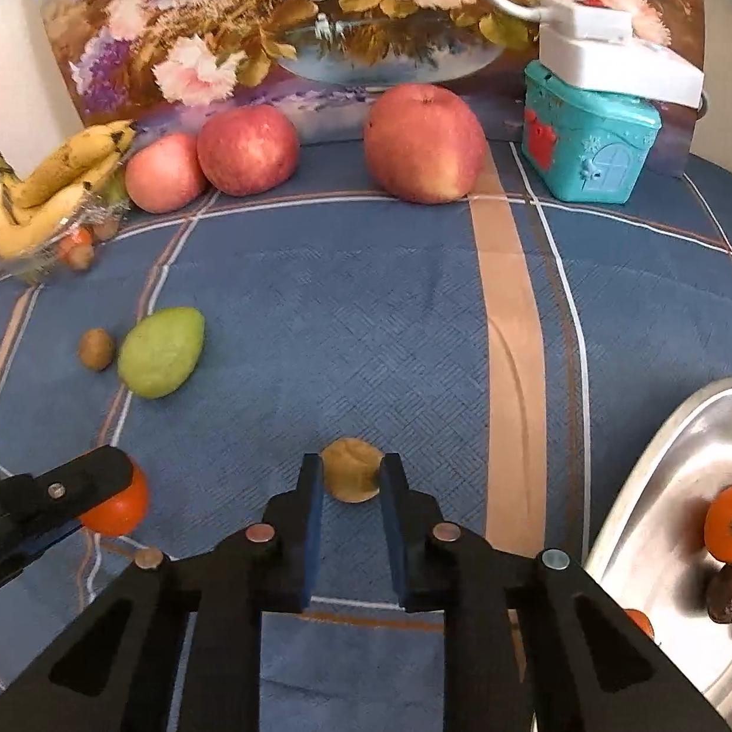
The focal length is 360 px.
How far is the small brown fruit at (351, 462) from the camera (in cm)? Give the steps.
Real size: about 2.6 cm
Endpoints: (351, 437), (351, 503)
Size in the image = 503 - 437 = 66 px
Depth = focal length * real size / size in the image = 360 * 2.6 / 66 = 14.2 cm
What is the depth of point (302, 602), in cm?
6.3
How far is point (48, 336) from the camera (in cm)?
22.6
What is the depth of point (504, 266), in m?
0.17
